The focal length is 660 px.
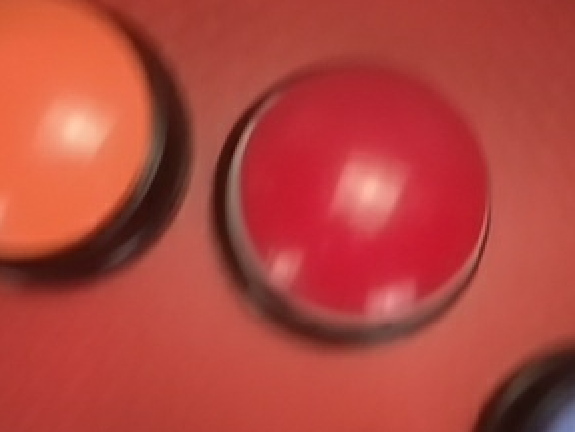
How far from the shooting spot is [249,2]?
0.752 ft

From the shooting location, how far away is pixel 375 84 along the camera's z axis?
19.1 cm

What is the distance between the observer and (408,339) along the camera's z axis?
0.698 feet

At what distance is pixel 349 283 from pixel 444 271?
0.092 feet

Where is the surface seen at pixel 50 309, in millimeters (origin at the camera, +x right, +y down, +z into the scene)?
(-76, 29, 212)

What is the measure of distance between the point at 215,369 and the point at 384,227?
0.074m

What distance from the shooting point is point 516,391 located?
0.658 feet

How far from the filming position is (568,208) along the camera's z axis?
221 mm

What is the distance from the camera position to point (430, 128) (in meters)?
0.188

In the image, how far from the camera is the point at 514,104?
0.226 metres

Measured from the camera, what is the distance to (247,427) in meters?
0.207

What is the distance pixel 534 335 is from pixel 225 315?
0.341 feet

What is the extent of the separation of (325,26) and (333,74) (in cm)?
4.3

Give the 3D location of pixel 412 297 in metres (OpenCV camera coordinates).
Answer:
(0.035, 0.022, 0.184)

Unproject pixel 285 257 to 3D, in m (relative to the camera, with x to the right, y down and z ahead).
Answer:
(-0.001, 0.011, 0.183)

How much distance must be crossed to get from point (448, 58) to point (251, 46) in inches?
2.60

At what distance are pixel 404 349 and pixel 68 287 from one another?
11.0cm

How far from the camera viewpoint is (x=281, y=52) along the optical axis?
22.7cm
